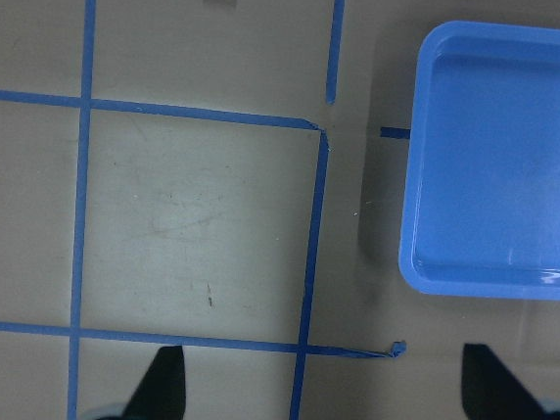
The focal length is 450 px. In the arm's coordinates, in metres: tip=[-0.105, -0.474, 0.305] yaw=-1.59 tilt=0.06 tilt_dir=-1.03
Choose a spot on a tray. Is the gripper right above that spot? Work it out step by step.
Tray: at (509, 160)
Spot straight below the gripper: (289, 218)
Gap right in the image ≈ 0.230 m
Gap up in the image ≈ 0.055 m
Image right, in the arm's axes = (cos(yaw), sin(yaw)) = (cos(-1.59), sin(-1.59)) = (-0.019, -1.000)
Image up, in the arm's axes = (-sin(yaw), cos(yaw)) = (1.000, -0.019)
Move = gap right · image right + gap up · image up = 0.230 · (-0.019, -1.000) + 0.055 · (1.000, -0.019) = (0.051, -0.231) m
New position = tip + move = (-0.105, -0.474) + (0.051, -0.231) = (-0.054, -0.705) m
Length of the move = √(0.051² + (-0.231)²) = 0.237 m
Lined up (within 0.02 m)? 0.237 ≥ 0.02, so no
